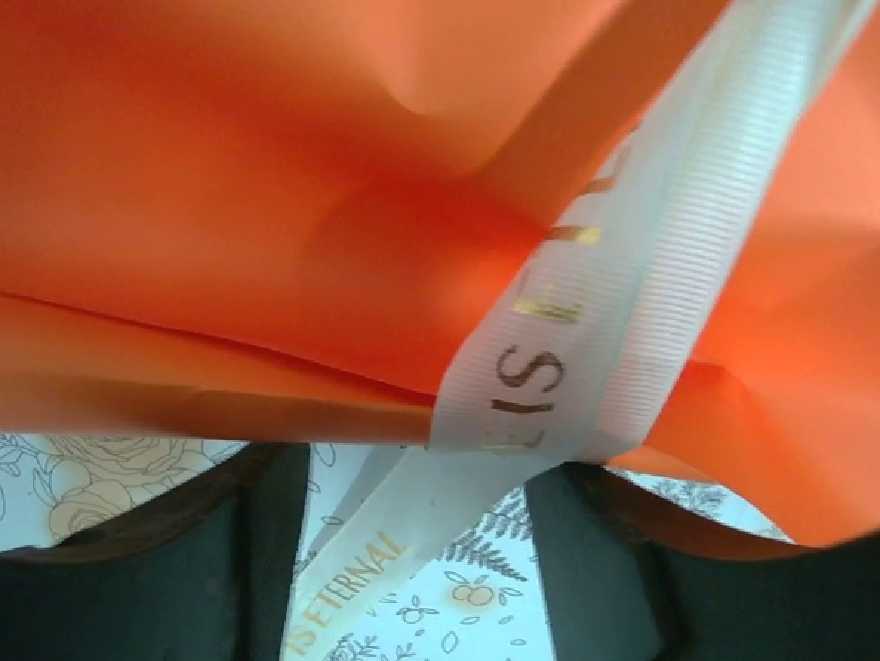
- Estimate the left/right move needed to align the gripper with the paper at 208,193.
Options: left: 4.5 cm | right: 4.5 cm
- left: 4.5 cm
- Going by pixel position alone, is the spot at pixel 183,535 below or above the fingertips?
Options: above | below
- below
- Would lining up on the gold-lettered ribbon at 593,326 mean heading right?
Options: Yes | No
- Yes
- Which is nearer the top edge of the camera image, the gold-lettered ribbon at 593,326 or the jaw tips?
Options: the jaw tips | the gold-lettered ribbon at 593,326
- the gold-lettered ribbon at 593,326
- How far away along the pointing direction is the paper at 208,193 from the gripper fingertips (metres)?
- 0.024 m.
